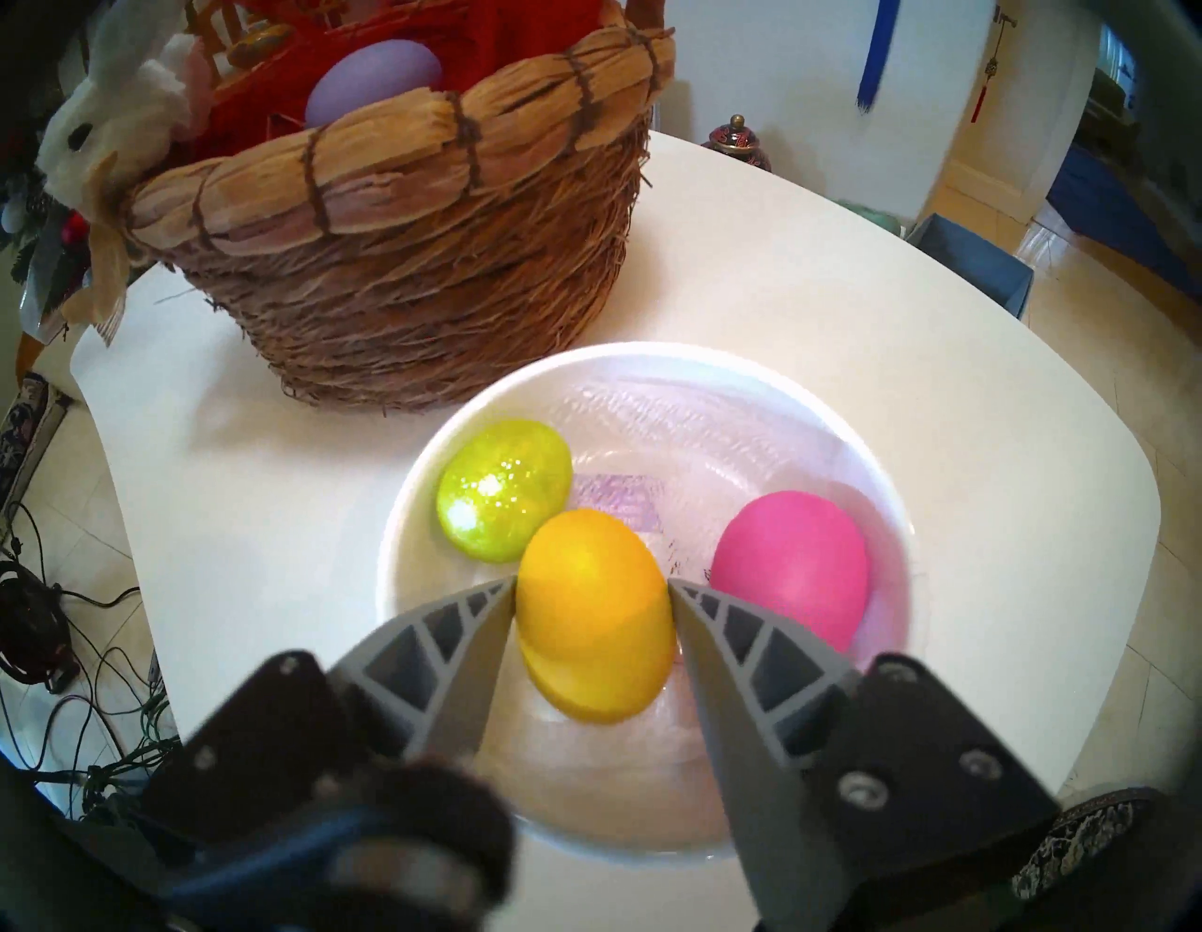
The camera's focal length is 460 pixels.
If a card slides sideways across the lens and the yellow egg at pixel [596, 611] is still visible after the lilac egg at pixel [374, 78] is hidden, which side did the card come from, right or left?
left
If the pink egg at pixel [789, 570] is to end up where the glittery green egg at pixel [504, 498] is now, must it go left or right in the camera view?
left
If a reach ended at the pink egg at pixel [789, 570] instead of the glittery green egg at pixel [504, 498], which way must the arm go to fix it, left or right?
left
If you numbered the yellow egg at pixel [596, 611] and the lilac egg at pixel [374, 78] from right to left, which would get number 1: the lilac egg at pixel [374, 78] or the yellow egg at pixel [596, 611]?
the yellow egg
